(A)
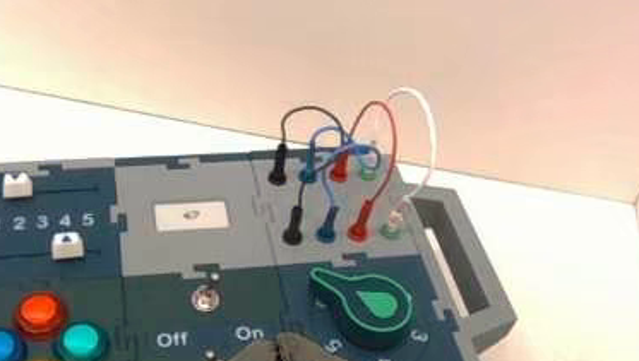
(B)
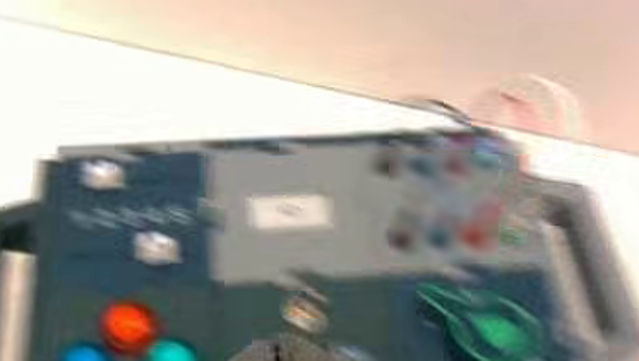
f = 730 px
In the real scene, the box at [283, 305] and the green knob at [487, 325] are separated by 112 mm, point to point.
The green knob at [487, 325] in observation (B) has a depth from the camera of 396 mm.
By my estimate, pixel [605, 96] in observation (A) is 626 mm from the camera.
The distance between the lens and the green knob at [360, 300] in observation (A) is 432 mm.
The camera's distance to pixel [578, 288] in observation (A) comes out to 621 mm.
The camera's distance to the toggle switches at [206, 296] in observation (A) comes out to 441 mm.
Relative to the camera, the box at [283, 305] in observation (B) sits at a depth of 416 mm.
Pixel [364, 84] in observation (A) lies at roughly 637 mm from the camera.
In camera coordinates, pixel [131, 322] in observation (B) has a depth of 388 mm.
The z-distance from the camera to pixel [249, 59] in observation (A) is 628 mm.
